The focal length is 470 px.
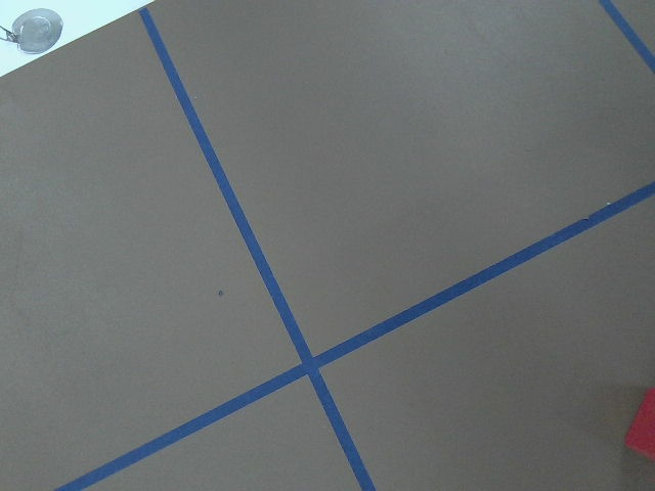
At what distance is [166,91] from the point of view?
0.471m

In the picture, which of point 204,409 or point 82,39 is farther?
point 82,39

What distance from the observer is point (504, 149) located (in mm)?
432

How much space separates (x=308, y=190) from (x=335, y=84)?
110 millimetres

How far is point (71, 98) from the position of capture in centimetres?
47.7

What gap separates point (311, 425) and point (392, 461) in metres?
0.071

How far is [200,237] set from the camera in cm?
43.6

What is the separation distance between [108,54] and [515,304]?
46.2 centimetres

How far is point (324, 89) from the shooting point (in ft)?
1.502

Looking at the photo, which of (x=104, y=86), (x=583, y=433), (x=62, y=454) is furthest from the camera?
(x=104, y=86)

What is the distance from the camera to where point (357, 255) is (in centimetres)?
42.1

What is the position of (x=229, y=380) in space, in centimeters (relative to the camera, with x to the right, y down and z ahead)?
(-8.4, 11.3, 40.6)

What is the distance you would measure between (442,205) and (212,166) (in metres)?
0.217

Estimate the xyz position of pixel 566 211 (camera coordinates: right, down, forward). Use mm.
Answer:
(209, -32, 415)

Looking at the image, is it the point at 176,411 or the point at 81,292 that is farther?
the point at 81,292

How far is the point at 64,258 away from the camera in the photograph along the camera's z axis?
44.1 cm

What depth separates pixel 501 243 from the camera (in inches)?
16.29

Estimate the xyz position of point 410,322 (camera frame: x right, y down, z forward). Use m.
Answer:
(0.071, 0.064, 0.405)

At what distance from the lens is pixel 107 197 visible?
451 millimetres

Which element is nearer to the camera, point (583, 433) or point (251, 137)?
point (583, 433)

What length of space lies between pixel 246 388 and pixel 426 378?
5.98 inches

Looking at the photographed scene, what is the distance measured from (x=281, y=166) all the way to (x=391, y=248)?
12.8 cm

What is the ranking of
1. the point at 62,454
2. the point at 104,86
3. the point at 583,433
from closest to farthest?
the point at 583,433 → the point at 62,454 → the point at 104,86
